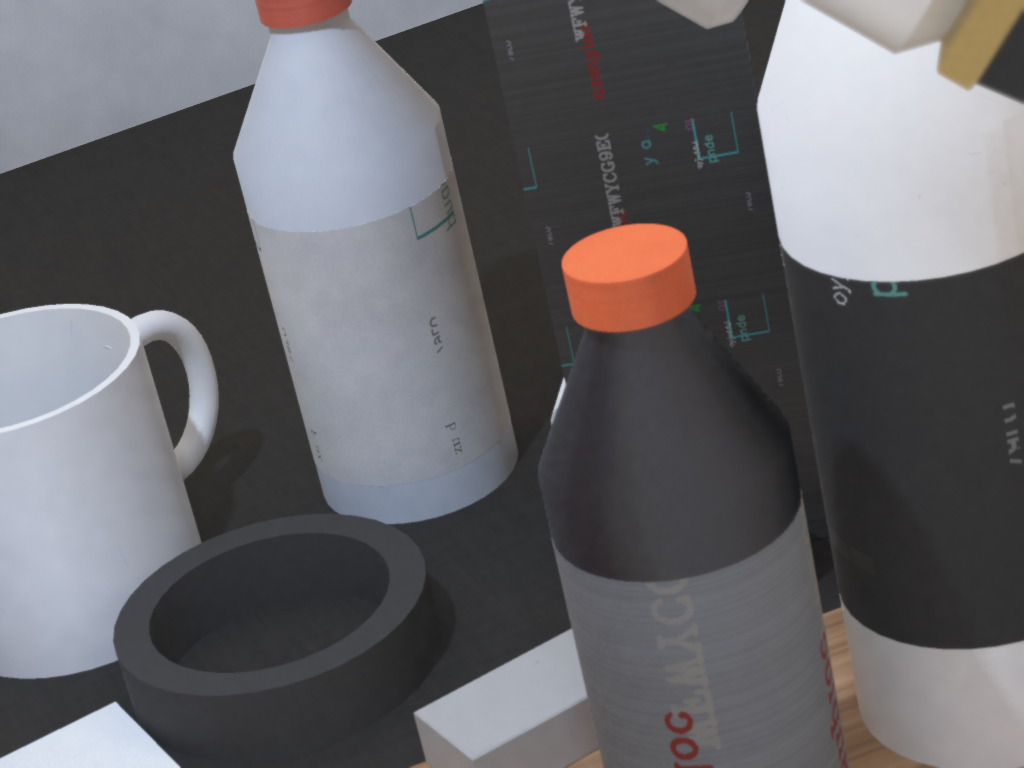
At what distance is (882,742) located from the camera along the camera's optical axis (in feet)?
2.51

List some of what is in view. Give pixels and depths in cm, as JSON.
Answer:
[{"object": "bottle", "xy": [681, 530], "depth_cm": 65.2}]

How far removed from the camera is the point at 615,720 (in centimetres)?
69.1

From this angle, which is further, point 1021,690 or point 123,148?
point 123,148

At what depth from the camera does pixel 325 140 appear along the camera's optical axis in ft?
2.83

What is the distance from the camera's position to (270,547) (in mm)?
885

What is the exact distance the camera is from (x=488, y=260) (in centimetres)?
108.8

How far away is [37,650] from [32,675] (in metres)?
0.01

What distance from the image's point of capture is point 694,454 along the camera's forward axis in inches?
25.61

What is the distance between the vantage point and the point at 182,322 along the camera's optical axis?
928 mm

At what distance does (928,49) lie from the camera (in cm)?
65.5

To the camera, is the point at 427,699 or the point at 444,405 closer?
the point at 427,699

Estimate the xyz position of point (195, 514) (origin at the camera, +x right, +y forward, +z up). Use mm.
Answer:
(-109, 956, -45)

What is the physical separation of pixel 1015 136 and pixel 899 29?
264 millimetres

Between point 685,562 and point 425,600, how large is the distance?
0.645 ft

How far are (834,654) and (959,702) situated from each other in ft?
0.25

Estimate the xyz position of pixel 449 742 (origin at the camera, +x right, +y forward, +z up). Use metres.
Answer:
(-0.018, 0.775, -0.101)

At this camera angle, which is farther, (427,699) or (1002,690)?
(427,699)
